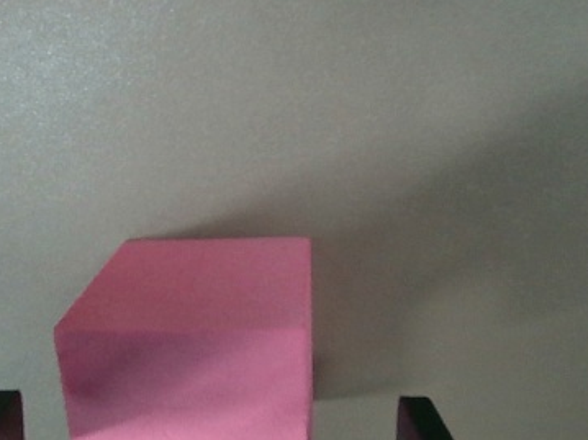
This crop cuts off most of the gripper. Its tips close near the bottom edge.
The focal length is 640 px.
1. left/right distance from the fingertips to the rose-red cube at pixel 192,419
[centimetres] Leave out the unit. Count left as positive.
0.4
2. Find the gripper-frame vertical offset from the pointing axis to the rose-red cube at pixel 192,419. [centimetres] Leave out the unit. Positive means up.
0.8
